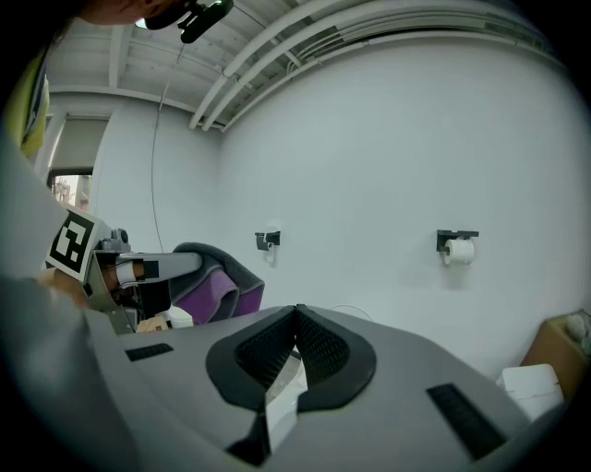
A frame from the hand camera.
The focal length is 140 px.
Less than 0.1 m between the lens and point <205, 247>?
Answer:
No
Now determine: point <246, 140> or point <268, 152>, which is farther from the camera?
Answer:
Point <246, 140>
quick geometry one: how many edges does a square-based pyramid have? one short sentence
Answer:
A square-based pyramid has eight edges.
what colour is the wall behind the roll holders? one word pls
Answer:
White
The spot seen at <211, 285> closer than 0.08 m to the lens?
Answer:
No
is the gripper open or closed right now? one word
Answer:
Closed
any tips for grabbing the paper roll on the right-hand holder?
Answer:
Grip lightly, don't crush or tear it
